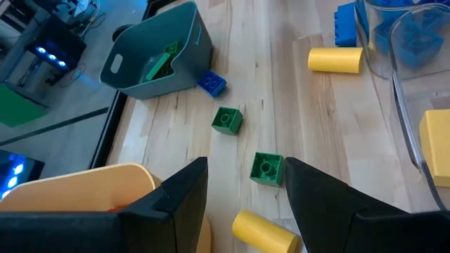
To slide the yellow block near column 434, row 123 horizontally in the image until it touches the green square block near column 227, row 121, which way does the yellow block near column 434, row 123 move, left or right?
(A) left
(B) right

A

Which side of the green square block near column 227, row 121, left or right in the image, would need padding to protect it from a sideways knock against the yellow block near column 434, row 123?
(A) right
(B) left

A

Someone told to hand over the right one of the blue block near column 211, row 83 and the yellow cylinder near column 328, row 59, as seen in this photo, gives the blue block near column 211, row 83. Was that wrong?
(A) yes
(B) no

A

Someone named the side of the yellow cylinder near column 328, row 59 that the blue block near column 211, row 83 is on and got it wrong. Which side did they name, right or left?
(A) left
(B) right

B

